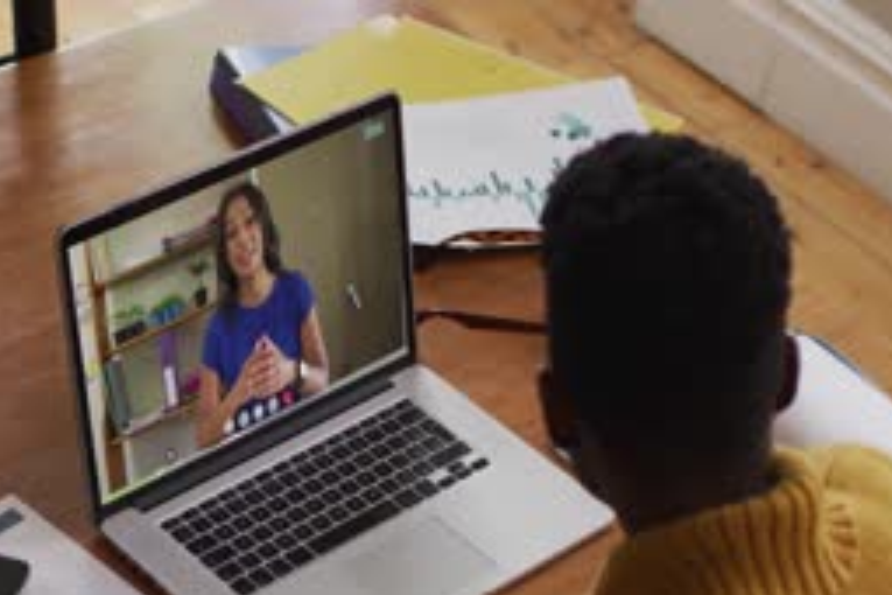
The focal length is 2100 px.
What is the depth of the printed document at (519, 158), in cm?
199.2
